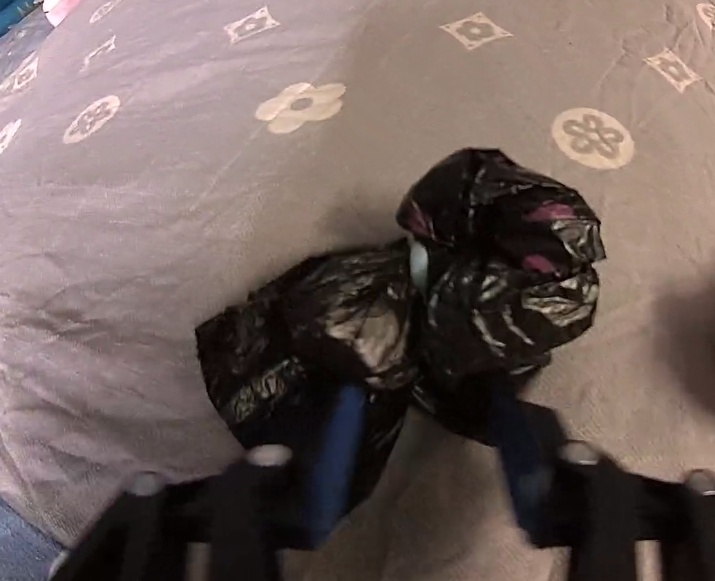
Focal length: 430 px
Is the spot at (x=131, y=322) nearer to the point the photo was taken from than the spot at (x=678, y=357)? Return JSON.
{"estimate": false}
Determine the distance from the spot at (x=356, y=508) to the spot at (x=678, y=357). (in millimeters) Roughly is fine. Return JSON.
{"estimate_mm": 116}
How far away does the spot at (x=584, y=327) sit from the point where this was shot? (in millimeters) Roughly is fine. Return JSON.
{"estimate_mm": 96}
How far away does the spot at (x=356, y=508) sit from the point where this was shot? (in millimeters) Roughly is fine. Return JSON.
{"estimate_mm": 108}
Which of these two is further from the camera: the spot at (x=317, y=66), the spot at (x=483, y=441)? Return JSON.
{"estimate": "spot at (x=317, y=66)"}
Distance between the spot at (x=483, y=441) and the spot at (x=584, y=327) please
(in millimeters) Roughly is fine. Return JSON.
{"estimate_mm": 43}
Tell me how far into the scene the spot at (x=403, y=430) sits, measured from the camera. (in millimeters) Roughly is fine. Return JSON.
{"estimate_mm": 119}
